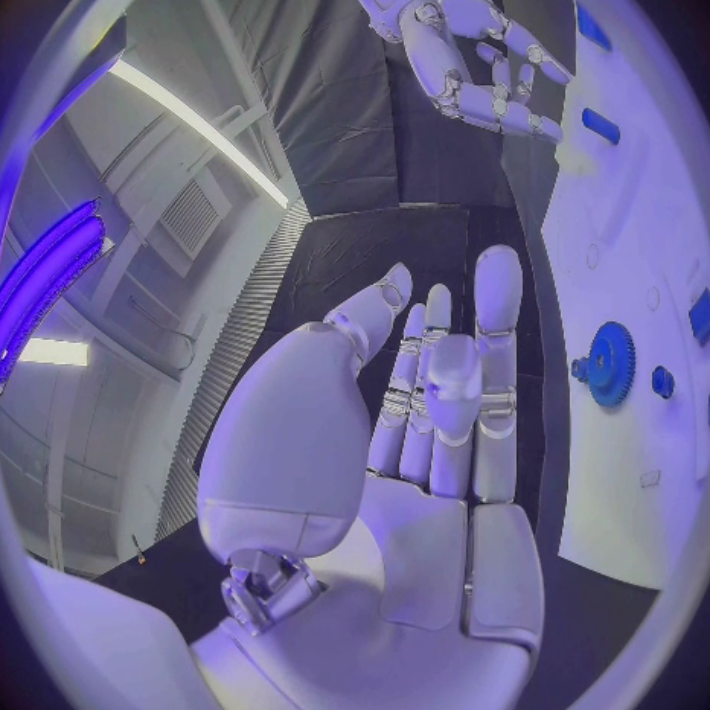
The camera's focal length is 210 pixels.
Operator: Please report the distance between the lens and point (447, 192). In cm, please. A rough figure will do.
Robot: 97 centimeters
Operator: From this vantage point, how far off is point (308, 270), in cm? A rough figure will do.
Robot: 117 centimeters
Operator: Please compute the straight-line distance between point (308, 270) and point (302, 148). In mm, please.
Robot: 608 millimeters
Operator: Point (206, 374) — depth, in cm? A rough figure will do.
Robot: 125 centimeters
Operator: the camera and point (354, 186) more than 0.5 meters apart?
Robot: yes
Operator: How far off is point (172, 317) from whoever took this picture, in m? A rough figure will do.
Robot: 1.40 meters
